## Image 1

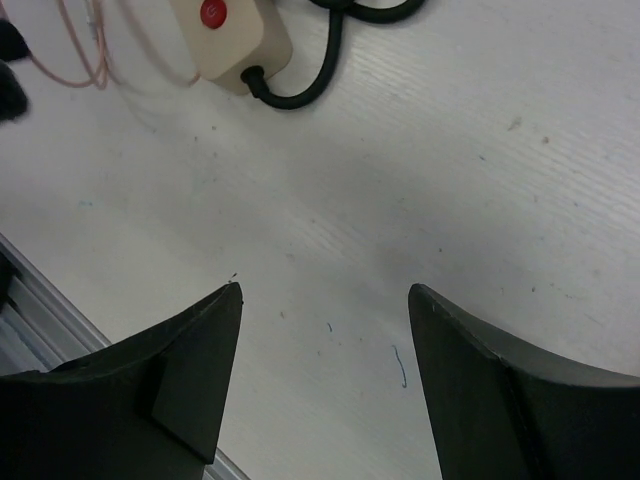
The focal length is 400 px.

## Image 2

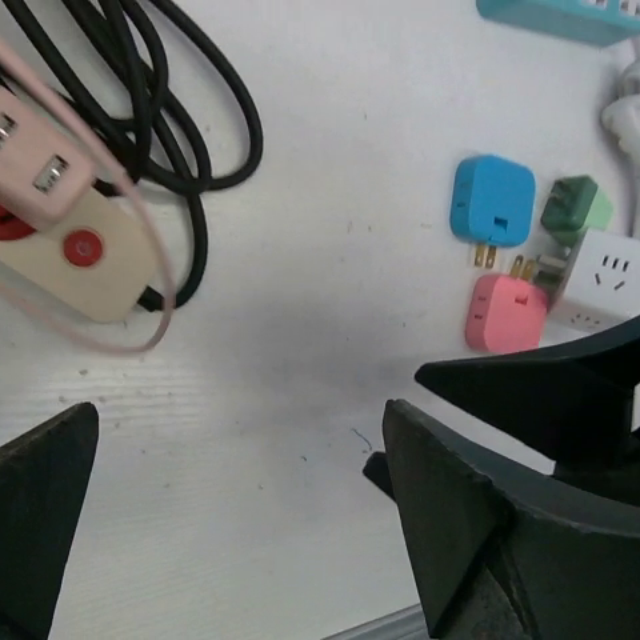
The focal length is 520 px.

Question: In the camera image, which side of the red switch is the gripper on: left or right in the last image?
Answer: right

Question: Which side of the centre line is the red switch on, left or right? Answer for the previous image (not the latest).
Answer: left

